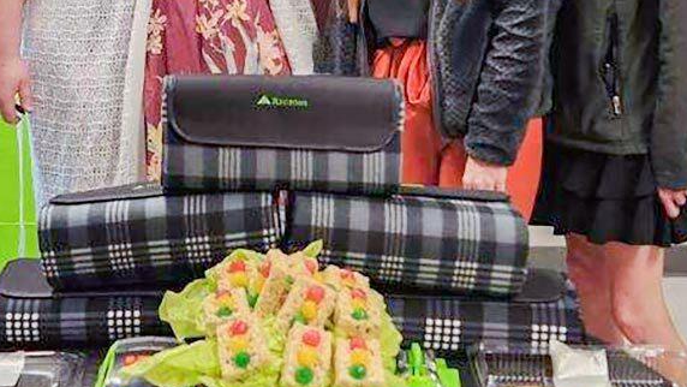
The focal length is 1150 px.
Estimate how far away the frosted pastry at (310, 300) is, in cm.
108.9
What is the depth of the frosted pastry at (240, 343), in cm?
104.5
